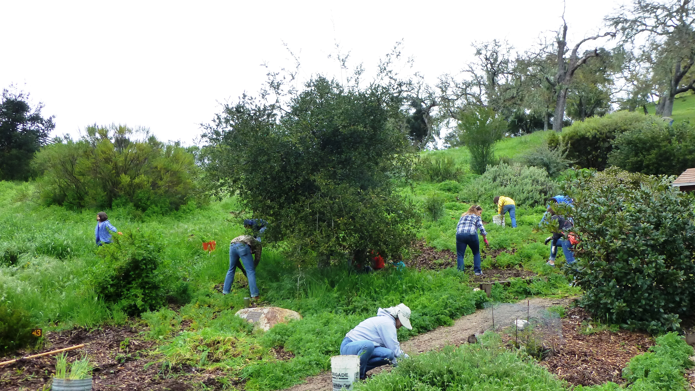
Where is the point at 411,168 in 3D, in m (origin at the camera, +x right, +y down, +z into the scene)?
(1.48, -0.63, 12.28)

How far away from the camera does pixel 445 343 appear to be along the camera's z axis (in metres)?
7.49

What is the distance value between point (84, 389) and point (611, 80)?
164ft

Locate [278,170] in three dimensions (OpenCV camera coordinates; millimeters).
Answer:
(-1423, -521, 11096)

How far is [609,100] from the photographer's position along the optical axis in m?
47.5

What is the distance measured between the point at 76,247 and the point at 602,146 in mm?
22638

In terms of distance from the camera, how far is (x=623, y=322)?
793 centimetres

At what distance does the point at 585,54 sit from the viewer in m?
38.2

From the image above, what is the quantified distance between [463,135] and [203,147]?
52.2ft

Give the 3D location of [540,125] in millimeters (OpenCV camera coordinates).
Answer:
(18424, -6711, 50255)

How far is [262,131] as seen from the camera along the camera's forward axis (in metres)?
11.0

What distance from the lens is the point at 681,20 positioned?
33610 millimetres

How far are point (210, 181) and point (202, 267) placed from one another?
2130mm

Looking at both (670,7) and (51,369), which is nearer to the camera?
(51,369)

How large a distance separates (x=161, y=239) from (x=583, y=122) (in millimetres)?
21294

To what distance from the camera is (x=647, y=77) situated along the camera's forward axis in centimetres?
4147

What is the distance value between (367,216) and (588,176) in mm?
4384

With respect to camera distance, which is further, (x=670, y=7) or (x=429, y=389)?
(x=670, y=7)

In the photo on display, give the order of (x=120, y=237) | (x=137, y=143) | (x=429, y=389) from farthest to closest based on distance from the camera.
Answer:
1. (x=137, y=143)
2. (x=120, y=237)
3. (x=429, y=389)

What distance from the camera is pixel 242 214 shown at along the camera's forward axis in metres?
13.5

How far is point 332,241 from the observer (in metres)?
10.3

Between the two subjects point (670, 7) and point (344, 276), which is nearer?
point (344, 276)

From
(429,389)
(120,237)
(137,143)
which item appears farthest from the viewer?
(137,143)
